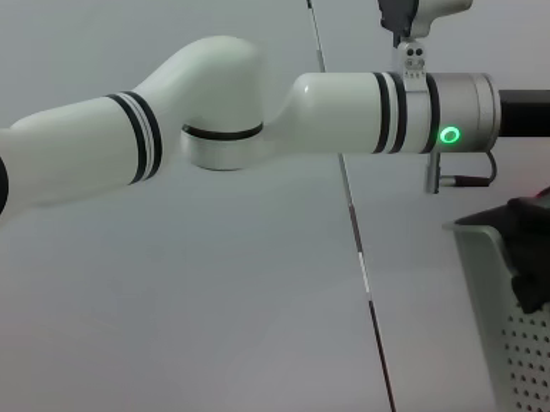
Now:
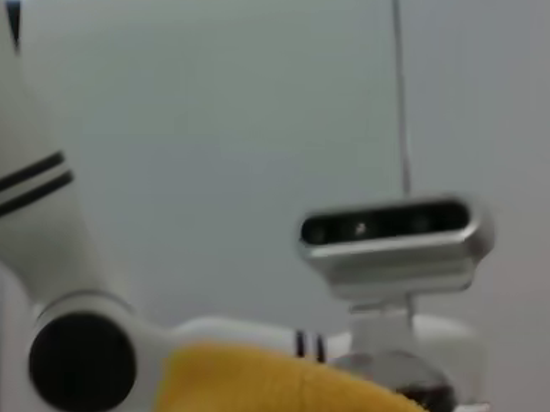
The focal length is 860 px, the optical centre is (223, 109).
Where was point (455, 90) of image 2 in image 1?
out of view
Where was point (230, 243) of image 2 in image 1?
[123, 39]
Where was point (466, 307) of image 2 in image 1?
[365, 55]
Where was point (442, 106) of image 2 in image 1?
out of view
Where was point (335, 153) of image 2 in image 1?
out of view
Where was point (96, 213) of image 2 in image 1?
out of view
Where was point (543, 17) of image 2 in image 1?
out of view
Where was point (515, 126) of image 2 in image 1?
out of view
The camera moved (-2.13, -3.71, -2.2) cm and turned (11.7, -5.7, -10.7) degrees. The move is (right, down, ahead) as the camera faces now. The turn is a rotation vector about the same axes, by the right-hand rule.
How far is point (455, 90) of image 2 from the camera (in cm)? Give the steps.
Same point in image 1: out of view, so can't triangulate
Depth: about 80.7 cm
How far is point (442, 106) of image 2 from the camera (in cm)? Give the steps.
Same point in image 1: out of view, so can't triangulate
Depth: about 80.6 cm
